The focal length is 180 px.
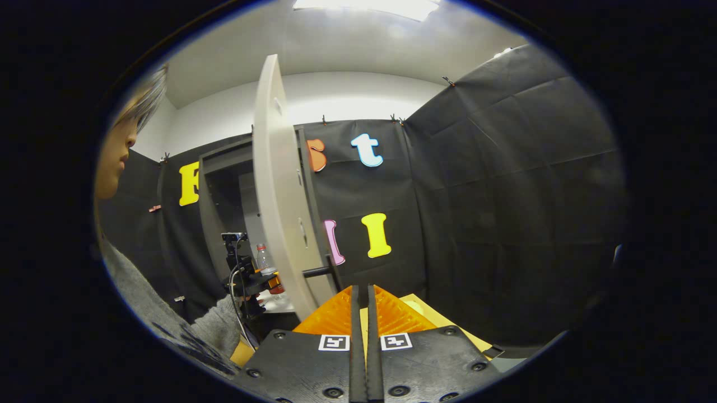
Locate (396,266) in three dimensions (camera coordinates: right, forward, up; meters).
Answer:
(0.233, 1.041, -0.429)

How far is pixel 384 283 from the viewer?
101.4 cm

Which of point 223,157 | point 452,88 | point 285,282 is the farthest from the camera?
point 452,88

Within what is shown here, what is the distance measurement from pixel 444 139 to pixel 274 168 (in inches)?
39.28

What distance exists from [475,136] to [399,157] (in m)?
0.572

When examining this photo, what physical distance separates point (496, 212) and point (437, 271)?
1.868 ft

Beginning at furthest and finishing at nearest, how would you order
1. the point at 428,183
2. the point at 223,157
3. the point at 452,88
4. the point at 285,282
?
the point at 428,183 → the point at 452,88 → the point at 223,157 → the point at 285,282

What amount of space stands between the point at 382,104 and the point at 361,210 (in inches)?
41.33

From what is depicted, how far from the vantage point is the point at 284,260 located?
126mm

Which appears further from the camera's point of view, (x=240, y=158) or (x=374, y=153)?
(x=374, y=153)

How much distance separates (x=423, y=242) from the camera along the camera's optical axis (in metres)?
1.103

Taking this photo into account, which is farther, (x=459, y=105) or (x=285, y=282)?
(x=459, y=105)

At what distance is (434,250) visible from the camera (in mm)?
1010

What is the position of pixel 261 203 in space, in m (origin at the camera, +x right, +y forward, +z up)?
(-0.077, 0.126, 0.002)

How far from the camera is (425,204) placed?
107.2 centimetres

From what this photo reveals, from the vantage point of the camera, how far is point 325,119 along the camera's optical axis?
113.9cm

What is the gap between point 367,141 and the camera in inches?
44.77

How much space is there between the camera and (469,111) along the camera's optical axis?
2.120 ft

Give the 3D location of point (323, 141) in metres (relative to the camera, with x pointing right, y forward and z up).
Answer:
(-0.232, 1.070, 0.469)

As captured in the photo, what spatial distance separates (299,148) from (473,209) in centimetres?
81.7

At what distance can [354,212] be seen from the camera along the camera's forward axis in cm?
104.0

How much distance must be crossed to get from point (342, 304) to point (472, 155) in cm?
90.2

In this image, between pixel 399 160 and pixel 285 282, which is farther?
pixel 399 160
